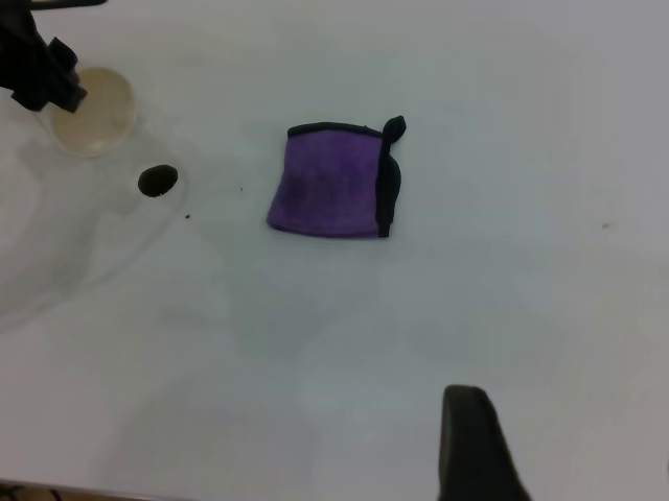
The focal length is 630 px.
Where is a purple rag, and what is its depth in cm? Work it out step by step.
Location: (338, 192)
Opposite edges: (285, 168), (399, 181)
Apparent span = sqrt((399 - 285)^2 + (181 - 168)^2) = 115 px
Real span: about 10.8 cm
Depth = focal length * real span / apparent span = 630 * 10.8 / 115 = 59.2 cm
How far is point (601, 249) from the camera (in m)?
0.546
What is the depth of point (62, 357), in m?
0.520
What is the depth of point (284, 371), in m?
0.505
